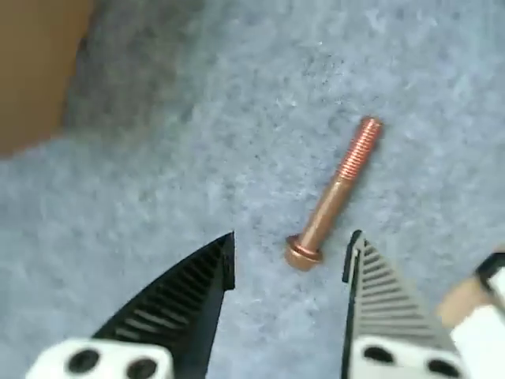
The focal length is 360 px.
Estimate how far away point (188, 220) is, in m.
0.17
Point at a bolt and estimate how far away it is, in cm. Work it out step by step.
Location: (342, 182)
Endpoints: (295, 267), (368, 117)
Size in pixels = √((368 − 295)² + (267 − 117)²) = 167 px
True size ≈ 7.9 cm
Depth = focal length × true size ÷ size in pixels = 360 × 7.9 ÷ 167 = 17.0 cm
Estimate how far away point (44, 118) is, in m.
0.14
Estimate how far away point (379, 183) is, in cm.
16.2
